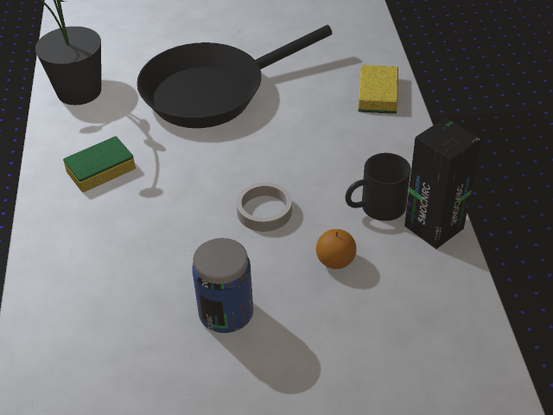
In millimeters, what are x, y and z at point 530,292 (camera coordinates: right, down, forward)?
(631, 211, 2098)

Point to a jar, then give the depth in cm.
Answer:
[223,284], 117.9 cm

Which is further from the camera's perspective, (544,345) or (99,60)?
(544,345)

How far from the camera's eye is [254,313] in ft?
4.208

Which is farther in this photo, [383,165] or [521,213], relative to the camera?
[521,213]

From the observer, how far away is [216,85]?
5.508ft

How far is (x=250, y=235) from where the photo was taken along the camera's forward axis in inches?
54.96

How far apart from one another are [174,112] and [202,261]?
511mm

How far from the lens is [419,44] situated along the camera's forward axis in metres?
2.857

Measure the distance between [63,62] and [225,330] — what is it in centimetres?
63.3

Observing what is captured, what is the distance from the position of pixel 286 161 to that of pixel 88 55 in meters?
0.421

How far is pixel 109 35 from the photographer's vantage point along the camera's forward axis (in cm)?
181.7

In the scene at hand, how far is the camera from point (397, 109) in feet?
5.310

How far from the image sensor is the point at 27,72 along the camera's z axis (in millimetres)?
2799

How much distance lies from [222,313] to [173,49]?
0.686m

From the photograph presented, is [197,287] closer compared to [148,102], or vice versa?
[197,287]

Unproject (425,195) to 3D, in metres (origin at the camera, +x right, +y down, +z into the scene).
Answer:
(0.232, -0.018, 1.316)

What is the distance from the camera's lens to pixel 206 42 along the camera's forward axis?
1.711 m
